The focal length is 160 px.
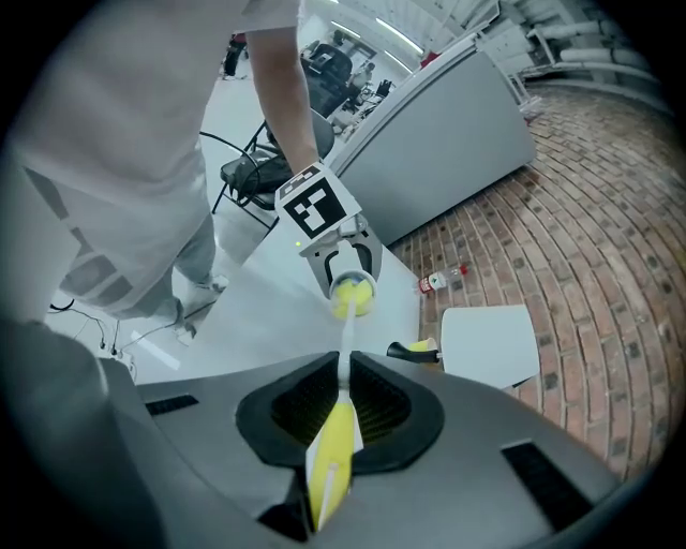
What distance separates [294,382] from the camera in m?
0.06

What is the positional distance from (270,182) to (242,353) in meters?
0.81

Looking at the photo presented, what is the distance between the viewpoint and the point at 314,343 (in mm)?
330

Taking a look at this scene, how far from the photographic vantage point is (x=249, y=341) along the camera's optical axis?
0.842 ft

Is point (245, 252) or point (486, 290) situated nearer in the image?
point (486, 290)

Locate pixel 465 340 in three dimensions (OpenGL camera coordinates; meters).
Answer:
(0.224, -0.127, -0.249)

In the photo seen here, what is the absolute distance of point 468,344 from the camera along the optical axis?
241mm

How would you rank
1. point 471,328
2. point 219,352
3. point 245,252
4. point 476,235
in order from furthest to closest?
point 245,252 → point 476,235 → point 471,328 → point 219,352

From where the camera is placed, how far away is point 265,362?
258mm

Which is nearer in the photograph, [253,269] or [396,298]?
[253,269]

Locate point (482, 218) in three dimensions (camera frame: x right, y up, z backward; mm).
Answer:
(620, 247, -584)

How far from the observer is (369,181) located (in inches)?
28.40

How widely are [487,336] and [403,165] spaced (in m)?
0.71

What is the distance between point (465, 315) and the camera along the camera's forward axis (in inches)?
11.40

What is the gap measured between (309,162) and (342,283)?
0.20m

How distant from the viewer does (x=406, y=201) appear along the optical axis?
2.459 feet

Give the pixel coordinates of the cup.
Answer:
(354, 293)

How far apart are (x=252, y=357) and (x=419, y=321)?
593 mm
